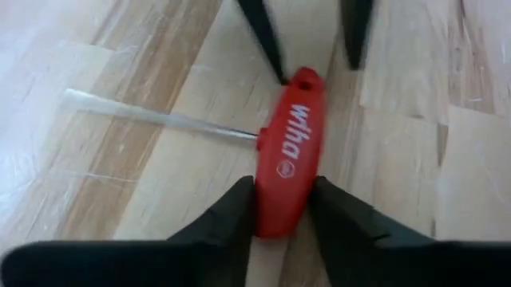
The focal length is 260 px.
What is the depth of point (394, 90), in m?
0.124
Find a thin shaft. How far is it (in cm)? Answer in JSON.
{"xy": [89, 103], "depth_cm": 12.0}
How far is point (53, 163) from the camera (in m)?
0.109
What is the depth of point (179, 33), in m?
0.135
